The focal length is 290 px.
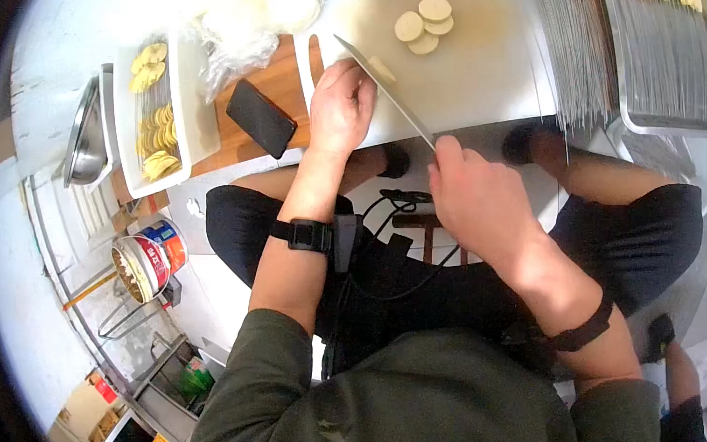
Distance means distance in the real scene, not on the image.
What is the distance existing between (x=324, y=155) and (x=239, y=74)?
11.23 inches

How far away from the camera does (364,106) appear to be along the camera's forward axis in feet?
1.067

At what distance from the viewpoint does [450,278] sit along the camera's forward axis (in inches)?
13.47

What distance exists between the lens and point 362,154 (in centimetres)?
59.7

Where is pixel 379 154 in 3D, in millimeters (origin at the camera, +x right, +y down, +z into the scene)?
(55, -148, 624)

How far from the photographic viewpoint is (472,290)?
321 mm

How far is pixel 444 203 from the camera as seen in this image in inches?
9.71

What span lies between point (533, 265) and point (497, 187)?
0.254 ft

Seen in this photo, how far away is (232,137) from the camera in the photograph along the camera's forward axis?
0.506 metres

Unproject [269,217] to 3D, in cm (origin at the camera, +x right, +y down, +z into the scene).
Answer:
(-11.0, -0.4, 36.0)

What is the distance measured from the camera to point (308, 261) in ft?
1.082

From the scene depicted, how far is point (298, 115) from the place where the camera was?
447 millimetres

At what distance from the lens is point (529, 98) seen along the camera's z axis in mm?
301

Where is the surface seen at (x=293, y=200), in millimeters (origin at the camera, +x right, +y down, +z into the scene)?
(-74, -24, 345)

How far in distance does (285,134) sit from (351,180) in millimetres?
195

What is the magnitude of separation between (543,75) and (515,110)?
0.067 meters
